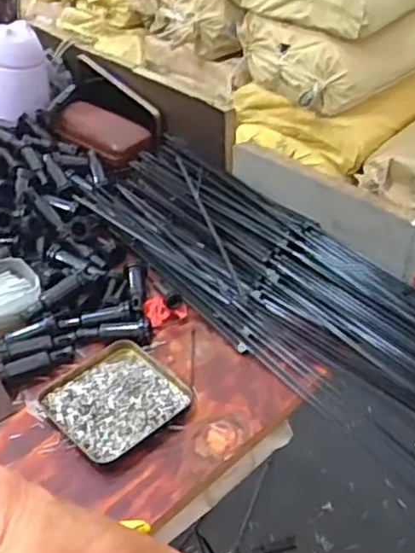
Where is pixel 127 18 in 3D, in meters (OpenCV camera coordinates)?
(-0.238, -0.769, 1.904)

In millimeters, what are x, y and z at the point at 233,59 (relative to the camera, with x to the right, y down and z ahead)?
(68, -577, 1682)

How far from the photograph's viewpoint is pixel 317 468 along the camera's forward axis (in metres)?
1.267

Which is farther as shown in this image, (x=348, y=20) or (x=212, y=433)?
(x=348, y=20)

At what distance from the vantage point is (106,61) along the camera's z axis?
808mm

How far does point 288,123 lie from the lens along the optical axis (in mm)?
1619

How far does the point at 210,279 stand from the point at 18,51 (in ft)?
1.266

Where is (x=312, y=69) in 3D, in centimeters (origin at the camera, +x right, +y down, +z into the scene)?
(24.6, -48.5, 147.3)

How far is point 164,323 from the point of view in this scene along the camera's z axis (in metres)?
0.599

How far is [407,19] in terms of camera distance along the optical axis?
155.2 centimetres

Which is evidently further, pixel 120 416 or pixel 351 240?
pixel 351 240

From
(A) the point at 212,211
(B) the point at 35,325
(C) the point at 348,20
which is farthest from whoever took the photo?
(C) the point at 348,20

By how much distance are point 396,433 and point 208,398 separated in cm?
77.1

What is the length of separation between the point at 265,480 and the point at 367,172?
72.9cm

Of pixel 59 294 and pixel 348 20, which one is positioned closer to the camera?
pixel 59 294

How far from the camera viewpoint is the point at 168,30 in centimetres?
180.1

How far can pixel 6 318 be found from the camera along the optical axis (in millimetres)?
572

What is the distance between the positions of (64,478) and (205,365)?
0.482ft

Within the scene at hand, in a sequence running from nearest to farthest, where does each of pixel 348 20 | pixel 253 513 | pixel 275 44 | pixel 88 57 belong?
pixel 88 57 → pixel 253 513 → pixel 348 20 → pixel 275 44

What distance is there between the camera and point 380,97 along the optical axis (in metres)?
1.530

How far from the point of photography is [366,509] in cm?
119.1

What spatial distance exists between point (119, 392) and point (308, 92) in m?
1.138

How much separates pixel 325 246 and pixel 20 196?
0.327m
